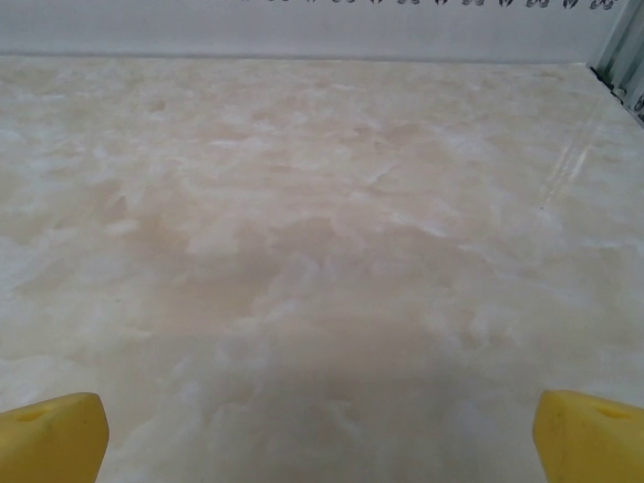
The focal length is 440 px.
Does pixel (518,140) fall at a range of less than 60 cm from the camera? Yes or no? yes
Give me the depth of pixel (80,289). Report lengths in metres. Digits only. 0.213
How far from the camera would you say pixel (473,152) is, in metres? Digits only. 0.304
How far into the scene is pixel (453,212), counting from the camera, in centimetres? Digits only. 26.0
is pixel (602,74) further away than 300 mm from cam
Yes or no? yes
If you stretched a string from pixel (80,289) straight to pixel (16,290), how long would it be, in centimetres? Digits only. 3.1
